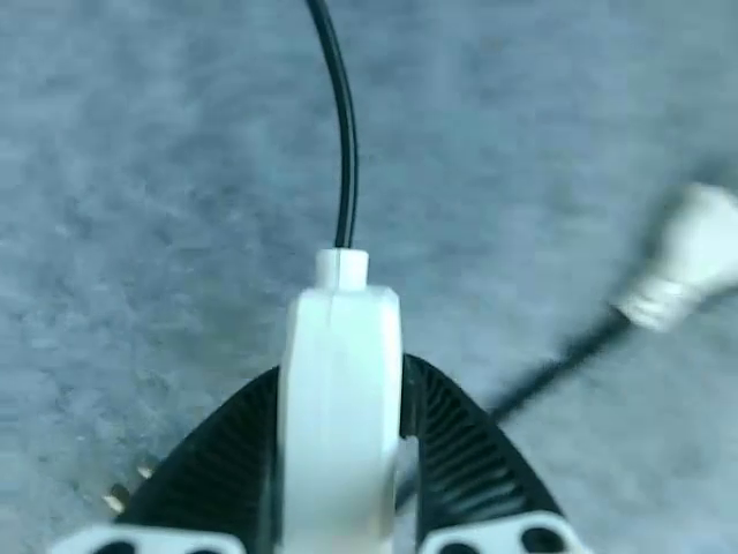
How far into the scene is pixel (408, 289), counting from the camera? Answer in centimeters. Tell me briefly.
Around 14.2 centimeters.

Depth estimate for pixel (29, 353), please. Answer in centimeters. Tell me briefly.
That's 13.5 centimeters.

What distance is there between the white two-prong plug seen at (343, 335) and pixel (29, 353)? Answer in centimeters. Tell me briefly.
Roughly 8.9 centimeters in a straight line.

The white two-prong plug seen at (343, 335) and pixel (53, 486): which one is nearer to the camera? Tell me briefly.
The white two-prong plug seen at (343, 335) is closer to the camera.

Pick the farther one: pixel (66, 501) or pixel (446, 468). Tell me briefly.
That would be pixel (66, 501).

